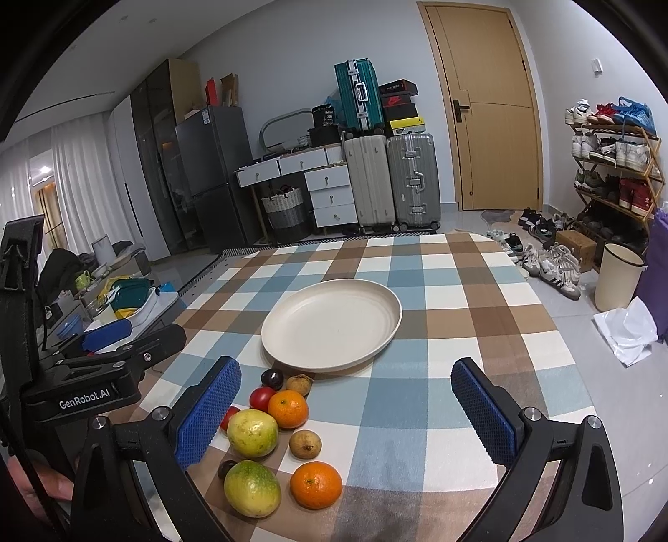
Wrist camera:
<question>Can you tell how far pixel (422, 405) is from the camera? Answer in meters.</question>
<answer>0.258</answer>
<question>What's the length of the vector from pixel (301, 315) to the guava seen at (252, 434)? Answer in meters.</question>
<answer>0.252</answer>
<question>Tell me which of pixel (280, 327) and the guava seen at (252, 434) sits nearer to the lens.</question>
<answer>guava seen at (252, 434)</answer>
